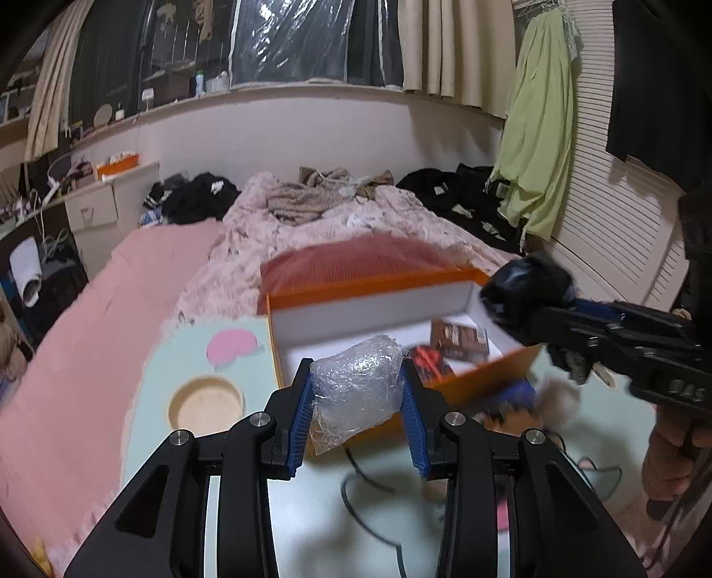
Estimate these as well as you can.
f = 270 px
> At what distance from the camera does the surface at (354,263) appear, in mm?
372 mm from the camera.
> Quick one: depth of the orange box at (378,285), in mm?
Maybe 263 mm.
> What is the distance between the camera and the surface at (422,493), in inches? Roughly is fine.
It's roughly 6 in from the lens.
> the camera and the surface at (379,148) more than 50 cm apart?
Yes
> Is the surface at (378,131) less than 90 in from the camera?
Yes
